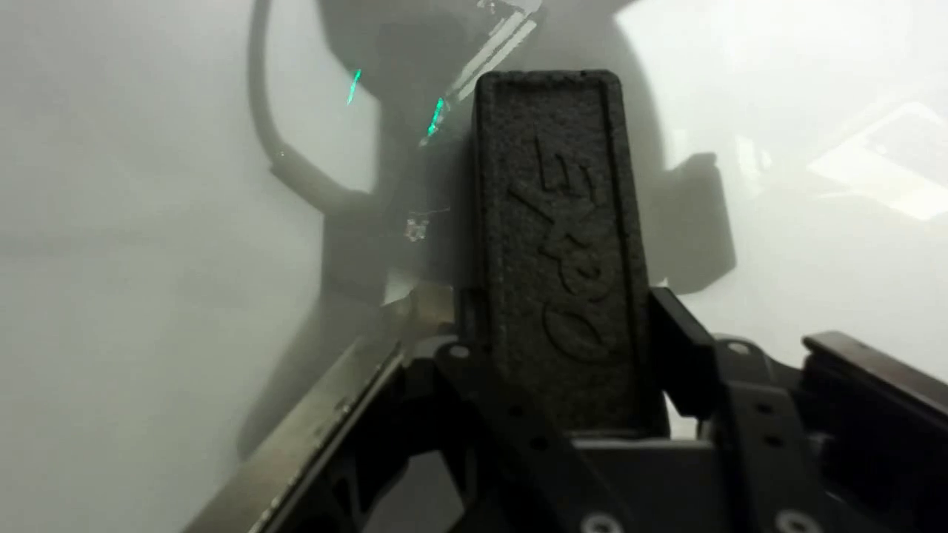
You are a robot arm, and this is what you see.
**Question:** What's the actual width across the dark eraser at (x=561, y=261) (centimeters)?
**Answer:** 4.7 cm

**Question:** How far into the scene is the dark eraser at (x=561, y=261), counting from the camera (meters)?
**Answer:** 0.154 m

